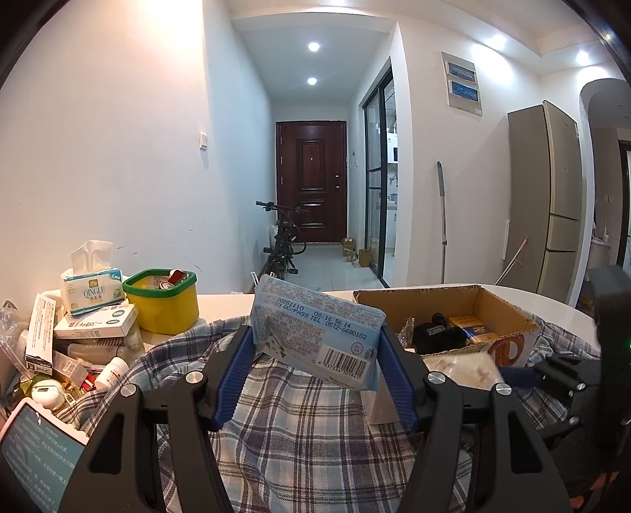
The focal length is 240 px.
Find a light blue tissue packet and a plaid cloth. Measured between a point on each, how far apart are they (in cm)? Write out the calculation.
Light blue tissue packet: pixel (325, 335), depth ≈ 10.7 cm
Plaid cloth: pixel (299, 446), depth ≈ 18.4 cm
Difference across the image ≈ 14.1 cm
Depth difference = 18.4 - 10.7 = 7.7 cm
Distance = √(difference across the image² + depth difference²) = √(14.1² + 7.7²) = 16.1 cm
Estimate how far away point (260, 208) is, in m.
2.692
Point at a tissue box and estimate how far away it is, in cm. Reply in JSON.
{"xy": [106, 282], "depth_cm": 31.2}
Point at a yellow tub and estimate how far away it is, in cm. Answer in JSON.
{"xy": [172, 310], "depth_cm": 34.2}
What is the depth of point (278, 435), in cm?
19.0
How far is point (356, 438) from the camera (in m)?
0.192
